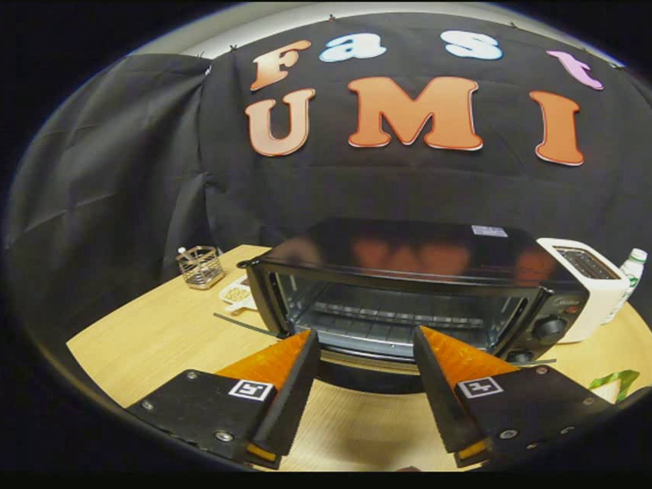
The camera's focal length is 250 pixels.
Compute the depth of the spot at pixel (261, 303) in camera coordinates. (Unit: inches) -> 12.9
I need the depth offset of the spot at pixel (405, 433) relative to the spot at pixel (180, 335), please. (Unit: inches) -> -8.5
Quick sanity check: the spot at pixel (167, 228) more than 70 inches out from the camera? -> No
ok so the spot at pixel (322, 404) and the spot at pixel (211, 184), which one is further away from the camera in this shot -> spot at pixel (211, 184)
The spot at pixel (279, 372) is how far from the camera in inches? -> 3.8
